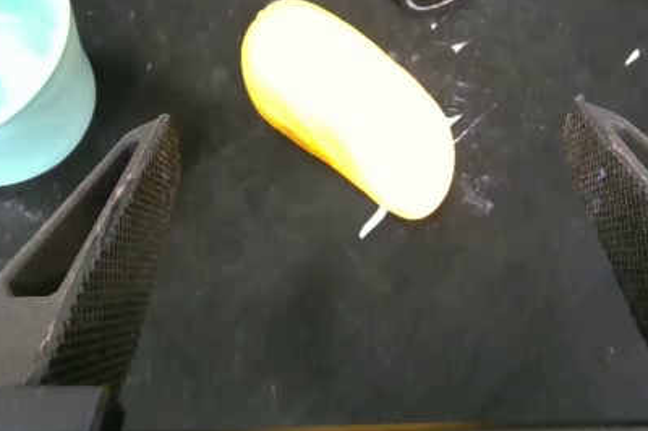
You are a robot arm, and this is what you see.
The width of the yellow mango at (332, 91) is 55 mm.
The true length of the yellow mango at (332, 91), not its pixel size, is 115 mm.
